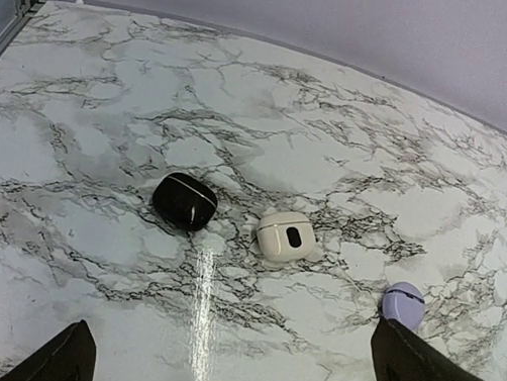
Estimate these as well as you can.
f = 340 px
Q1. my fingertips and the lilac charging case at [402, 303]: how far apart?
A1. 26.1 cm, roughly.

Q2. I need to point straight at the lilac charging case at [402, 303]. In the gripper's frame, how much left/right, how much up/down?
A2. Move 16.3 cm right and 14.8 cm down.

